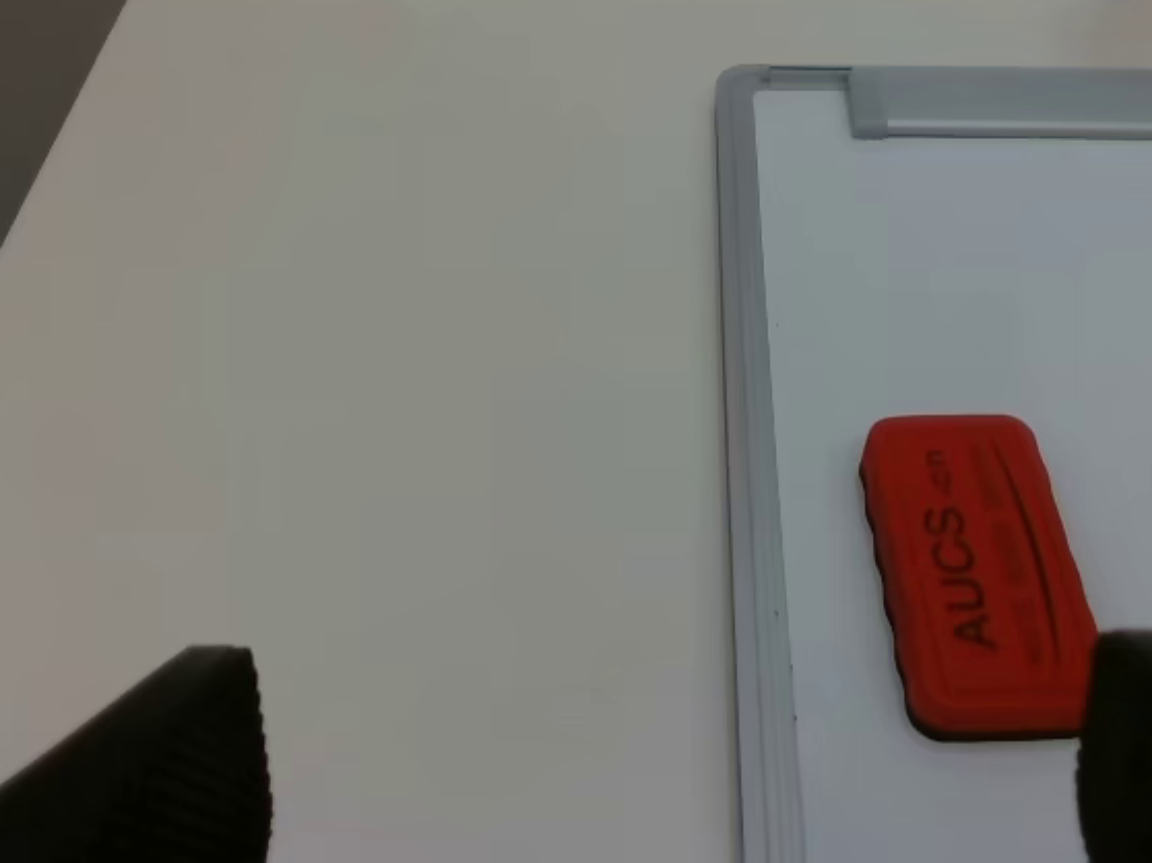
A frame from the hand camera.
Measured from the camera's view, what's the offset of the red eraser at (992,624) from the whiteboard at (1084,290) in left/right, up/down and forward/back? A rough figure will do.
7 cm to the left, 11 cm down, 13 cm back
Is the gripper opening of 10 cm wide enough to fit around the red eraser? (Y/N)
Y
